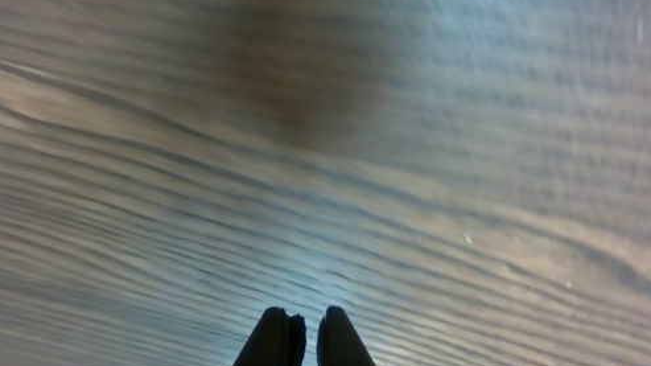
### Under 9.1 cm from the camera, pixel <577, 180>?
no

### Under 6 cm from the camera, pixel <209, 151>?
no

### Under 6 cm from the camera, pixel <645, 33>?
no

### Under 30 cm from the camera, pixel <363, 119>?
yes

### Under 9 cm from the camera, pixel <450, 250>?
no

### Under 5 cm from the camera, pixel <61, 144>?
no

